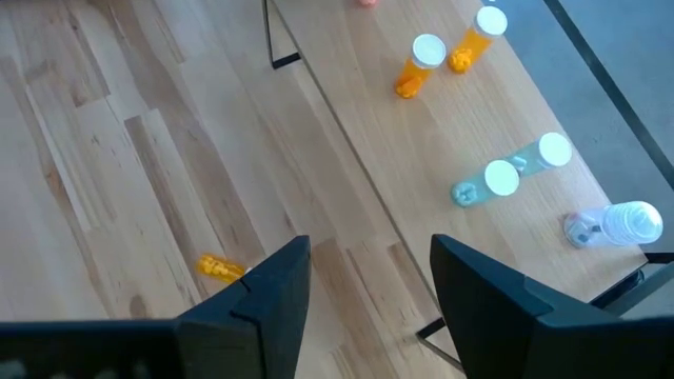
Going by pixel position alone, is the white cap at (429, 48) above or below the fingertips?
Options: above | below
above

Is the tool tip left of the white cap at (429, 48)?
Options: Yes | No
Yes

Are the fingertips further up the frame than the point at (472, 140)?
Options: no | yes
no

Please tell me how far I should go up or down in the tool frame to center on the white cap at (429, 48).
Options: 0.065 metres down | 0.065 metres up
0.065 metres up

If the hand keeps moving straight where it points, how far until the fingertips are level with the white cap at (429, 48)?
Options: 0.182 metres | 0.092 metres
0.182 metres

